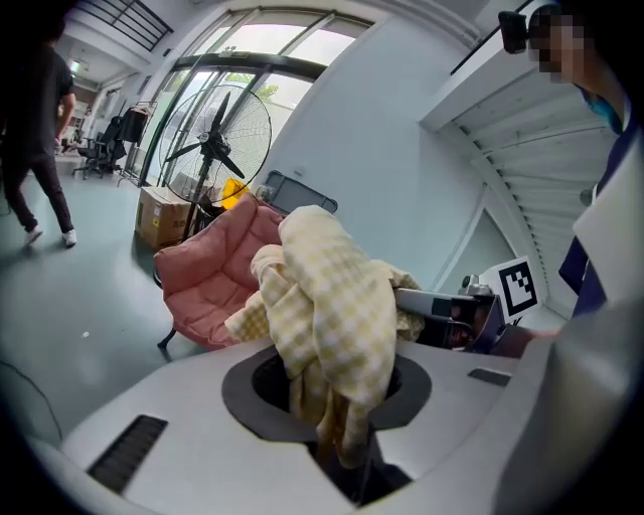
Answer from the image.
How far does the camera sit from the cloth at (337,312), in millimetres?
74 millimeters
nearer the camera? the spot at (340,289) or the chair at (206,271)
The spot at (340,289)
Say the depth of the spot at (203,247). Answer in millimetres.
630 millimeters
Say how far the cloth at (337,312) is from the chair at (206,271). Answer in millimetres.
819 millimeters
